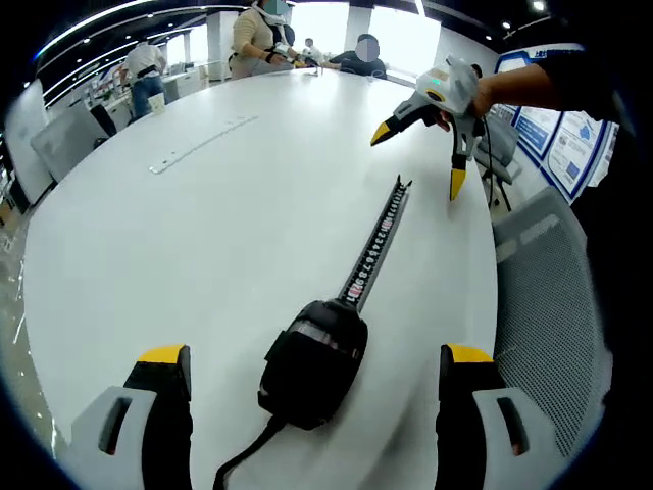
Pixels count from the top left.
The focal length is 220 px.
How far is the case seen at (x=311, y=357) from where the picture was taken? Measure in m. 0.095 metres.
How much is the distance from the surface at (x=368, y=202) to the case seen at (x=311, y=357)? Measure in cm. 25.2 centimetres.
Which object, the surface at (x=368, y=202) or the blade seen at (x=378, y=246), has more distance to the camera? The surface at (x=368, y=202).
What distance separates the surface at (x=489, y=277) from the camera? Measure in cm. 25.3 centimetres.
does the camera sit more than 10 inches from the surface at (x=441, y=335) No.
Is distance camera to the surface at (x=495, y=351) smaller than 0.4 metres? Yes.
